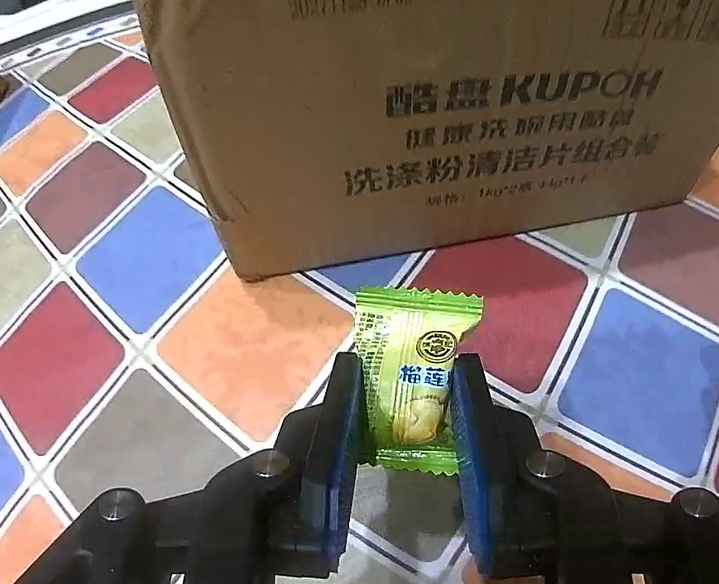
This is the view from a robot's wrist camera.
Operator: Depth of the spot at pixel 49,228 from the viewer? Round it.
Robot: 10 in
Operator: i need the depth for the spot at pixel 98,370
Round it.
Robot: 8 in
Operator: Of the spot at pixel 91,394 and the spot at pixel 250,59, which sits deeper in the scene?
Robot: the spot at pixel 91,394
